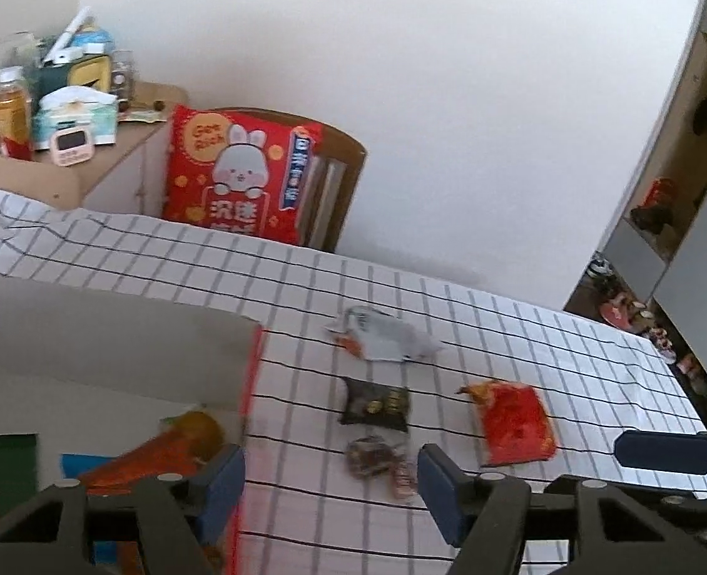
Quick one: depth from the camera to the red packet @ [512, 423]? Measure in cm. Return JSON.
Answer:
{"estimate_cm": 41.3}
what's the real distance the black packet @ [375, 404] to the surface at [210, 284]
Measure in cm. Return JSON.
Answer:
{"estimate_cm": 25.9}
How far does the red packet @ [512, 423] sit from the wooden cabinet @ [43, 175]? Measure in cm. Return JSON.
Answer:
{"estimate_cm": 70.8}
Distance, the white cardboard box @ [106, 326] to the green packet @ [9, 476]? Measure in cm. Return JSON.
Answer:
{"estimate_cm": 15.2}
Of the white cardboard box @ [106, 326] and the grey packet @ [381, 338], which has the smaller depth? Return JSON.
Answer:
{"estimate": "white cardboard box"}
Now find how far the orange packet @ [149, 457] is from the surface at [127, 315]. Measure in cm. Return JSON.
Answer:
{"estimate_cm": 12.5}
